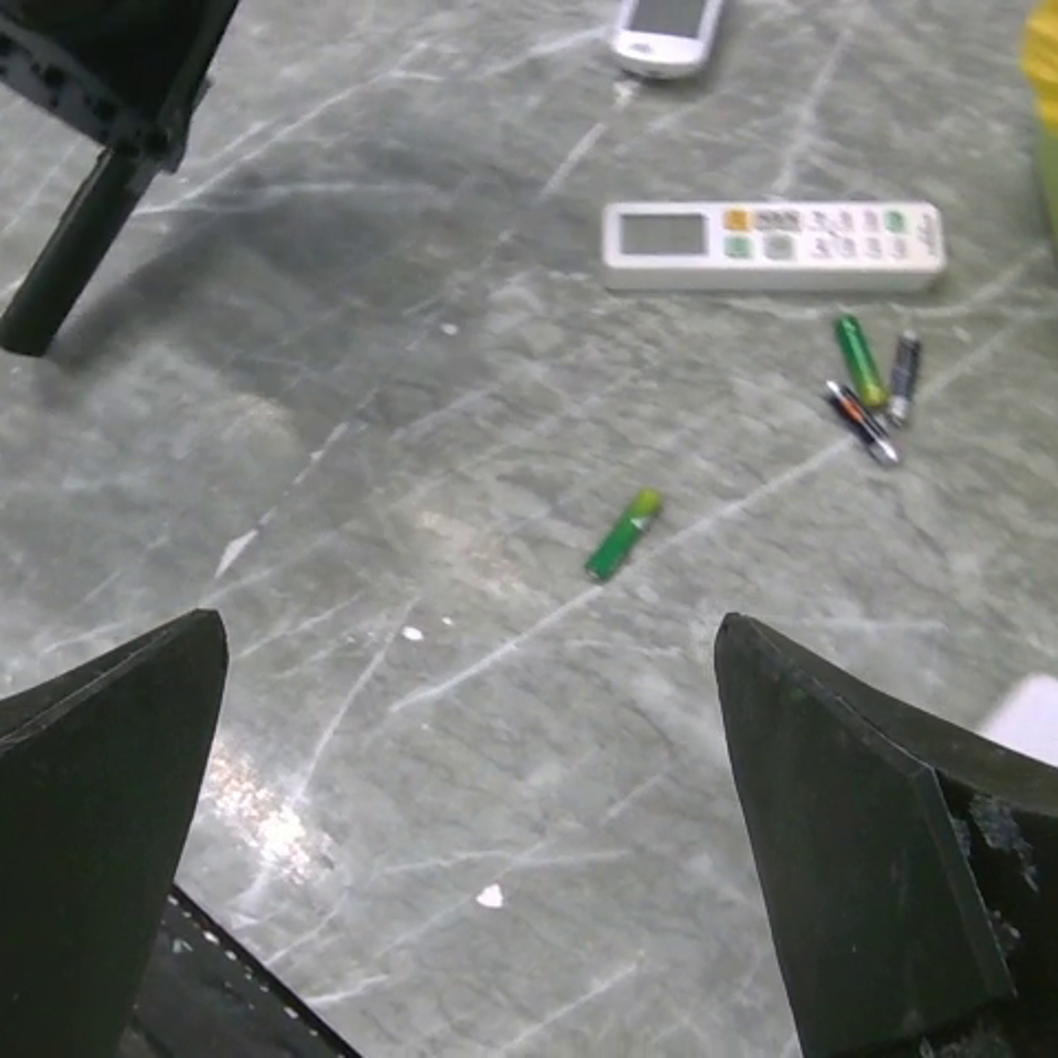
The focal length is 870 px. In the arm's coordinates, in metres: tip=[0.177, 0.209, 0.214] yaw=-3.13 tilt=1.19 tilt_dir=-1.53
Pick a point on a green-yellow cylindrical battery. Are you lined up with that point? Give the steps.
Green-yellow cylindrical battery: pixel (856, 347)
Going straight down, the gripper lands at: (535, 731)
Error right in the image ≈ 0.143 m
Error up in the image ≈ 0.161 m
Image right, in the arm's axes = (cos(yaw), sin(yaw)) = (cos(-3.13), sin(-3.13)) = (-1.000, -0.012)
Image up, in the arm's axes = (-sin(yaw), cos(yaw)) = (0.012, -1.000)
Move = error right · image right + error up · image up = 0.143 · (-1.000, -0.012) + 0.161 · (0.012, -1.000) = (-0.141, -0.163) m
Goal = tip + move = (0.177, 0.209) + (-0.141, -0.163) = (0.036, 0.046) m
Distance to move = √((-0.141)² + (-0.163)²) = 0.216 m
Lined up (within 0.02 m)? 0.216 ≥ 0.02, so no
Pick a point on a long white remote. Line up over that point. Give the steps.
Long white remote: pixel (816, 247)
Going straight down, the gripper lands at: (535, 731)
Error right in the image ≈ 0.128 m
Error up in the image ≈ 0.206 m
Image right, in the arm's axes = (cos(yaw), sin(yaw)) = (cos(-3.13), sin(-3.13)) = (-1.000, -0.012)
Image up, in the arm's axes = (-sin(yaw), cos(yaw)) = (0.012, -1.000)
Move = error right · image right + error up · image up = 0.128 · (-1.000, -0.012) + 0.206 · (0.012, -1.000) = (-0.126, -0.208) m
Goal = tip + move = (0.177, 0.209) + (-0.126, -0.208) = (0.051, 0.001) m
Distance to move = √((-0.126)² + (-0.208)²) = 0.243 m
Lined up before moving (within 0.02 m)? 0.243 ≥ 0.02, so no
